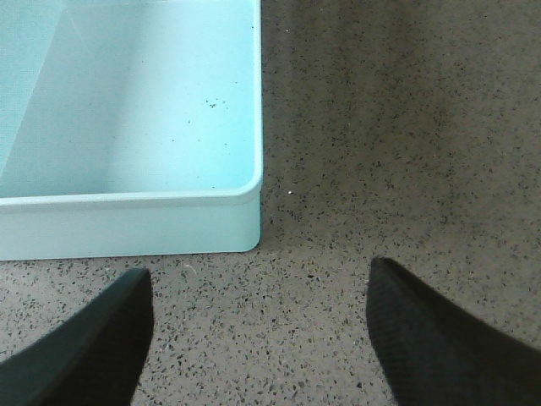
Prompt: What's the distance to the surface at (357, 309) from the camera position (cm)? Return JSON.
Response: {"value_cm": 27.9}

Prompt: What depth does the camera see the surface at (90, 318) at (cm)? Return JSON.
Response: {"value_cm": 8.4}

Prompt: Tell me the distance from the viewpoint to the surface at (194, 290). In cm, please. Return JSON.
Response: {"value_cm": 29.3}

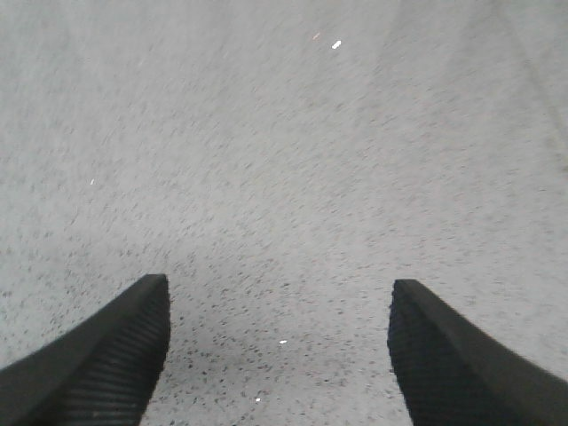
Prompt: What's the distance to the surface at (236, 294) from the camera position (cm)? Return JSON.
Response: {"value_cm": 32.6}

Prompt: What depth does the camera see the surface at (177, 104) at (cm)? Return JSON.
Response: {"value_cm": 44.1}

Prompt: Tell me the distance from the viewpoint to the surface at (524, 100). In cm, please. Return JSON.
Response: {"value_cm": 50.1}

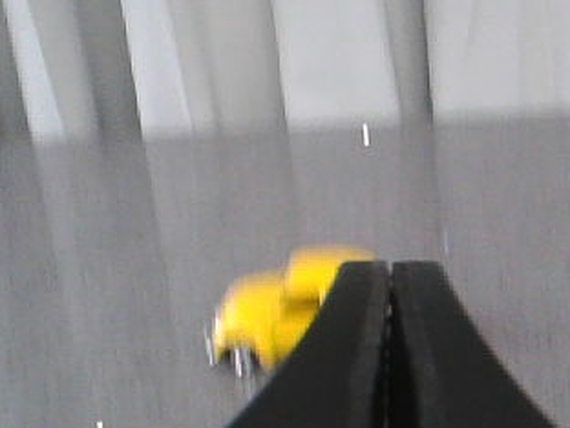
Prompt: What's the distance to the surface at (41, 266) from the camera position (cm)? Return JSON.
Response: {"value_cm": 59.3}

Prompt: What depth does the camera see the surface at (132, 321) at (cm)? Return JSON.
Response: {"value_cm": 51.3}

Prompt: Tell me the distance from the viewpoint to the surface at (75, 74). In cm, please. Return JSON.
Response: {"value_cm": 83.4}

